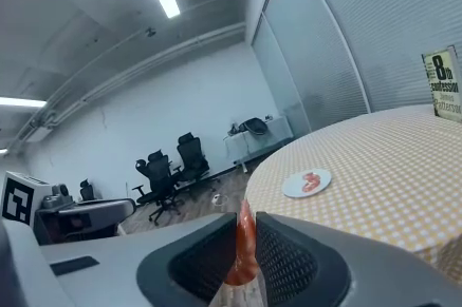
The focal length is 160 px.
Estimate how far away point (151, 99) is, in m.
3.179
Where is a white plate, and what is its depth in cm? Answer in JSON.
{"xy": [294, 184], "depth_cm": 47.7}
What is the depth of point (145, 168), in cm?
266.3
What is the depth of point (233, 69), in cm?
324.5
